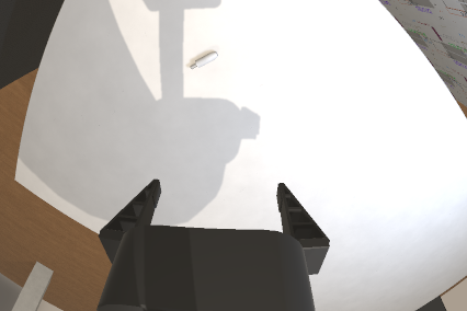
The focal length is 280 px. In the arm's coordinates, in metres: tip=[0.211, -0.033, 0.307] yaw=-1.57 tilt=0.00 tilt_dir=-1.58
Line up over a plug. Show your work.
Plug: pixel (205, 59)
Spot straight below the gripper: (230, 67)
Error right in the picture ≈ -0.034 m
Error up in the picture ≈ 0.014 m
Picture right, in the arm's axes = (cos(yaw), sin(yaw)) = (cos(-1.57), sin(-1.57)) = (0.001, -1.000)
Picture up, in the arm's axes = (-sin(yaw), cos(yaw)) = (1.000, 0.001)
Move = error right × picture right + error up × picture up = -0.034 × (0.001, -1.000) + 0.014 × (1.000, 0.001) = (0.014, 0.034) m
New position = tip + move = (0.211, -0.033) + (0.014, 0.034) = (0.225, 0.001) m
Length of the move = √(0.014² + 0.034²) = 0.037 m
Lined up to begin with (within 0.02 m)? 0.037 ≥ 0.02, so no
